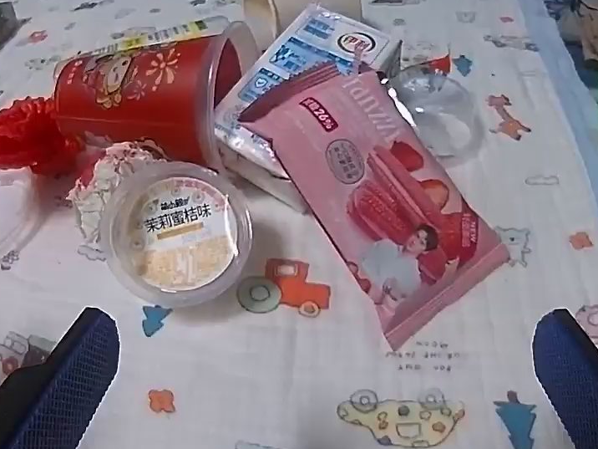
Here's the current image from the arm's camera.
**To tow the pink wrapper closer to the centre of the photo, which side of it should the rope be tied to, left or right?
[A] right [B] left**
B

**After spinning the image a full circle, would the pink wrapper lie left or right of centre?
[A] right [B] left**
A

